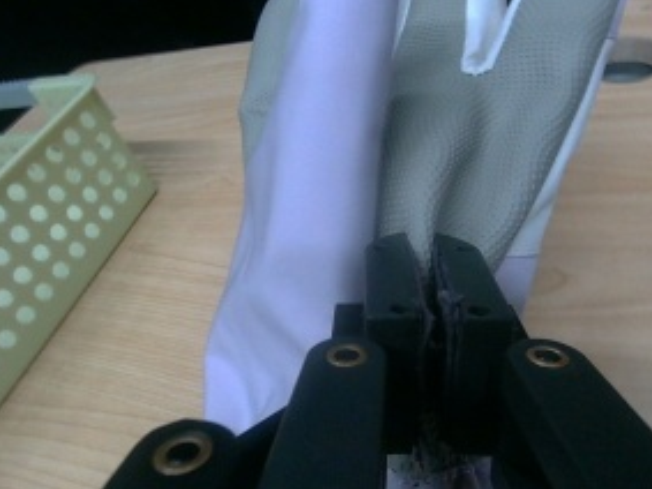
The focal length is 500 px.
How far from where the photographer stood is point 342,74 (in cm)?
9.8

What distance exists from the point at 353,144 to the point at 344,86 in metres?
0.011

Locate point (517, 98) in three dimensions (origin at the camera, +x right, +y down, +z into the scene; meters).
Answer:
(0.047, -0.036, 0.119)

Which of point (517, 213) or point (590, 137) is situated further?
point (590, 137)

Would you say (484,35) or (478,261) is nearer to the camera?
(478,261)

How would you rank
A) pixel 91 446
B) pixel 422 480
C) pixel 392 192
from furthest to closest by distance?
pixel 91 446, pixel 392 192, pixel 422 480

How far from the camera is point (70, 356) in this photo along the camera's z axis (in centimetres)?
27.9

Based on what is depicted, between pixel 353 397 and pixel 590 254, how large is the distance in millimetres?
188

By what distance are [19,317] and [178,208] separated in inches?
4.26

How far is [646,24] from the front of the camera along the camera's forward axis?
0.302 meters

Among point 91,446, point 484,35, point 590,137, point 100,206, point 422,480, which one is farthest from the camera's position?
point 100,206

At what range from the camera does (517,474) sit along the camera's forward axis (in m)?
0.066

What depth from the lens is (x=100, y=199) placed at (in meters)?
0.314

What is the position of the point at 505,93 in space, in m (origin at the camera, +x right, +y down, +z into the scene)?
(0.045, -0.038, 0.122)

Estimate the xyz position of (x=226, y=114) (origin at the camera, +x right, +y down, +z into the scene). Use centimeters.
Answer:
(-7.6, -10.1, 39.8)

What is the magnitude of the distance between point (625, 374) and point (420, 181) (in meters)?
0.127

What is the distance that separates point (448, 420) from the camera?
3.07 inches

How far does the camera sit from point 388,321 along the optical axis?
2.94 inches

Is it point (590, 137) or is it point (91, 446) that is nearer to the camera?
point (91, 446)

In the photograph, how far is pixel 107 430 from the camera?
0.238m

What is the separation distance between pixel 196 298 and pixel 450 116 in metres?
0.194

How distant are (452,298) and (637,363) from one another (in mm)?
138

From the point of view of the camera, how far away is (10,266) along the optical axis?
0.269 meters
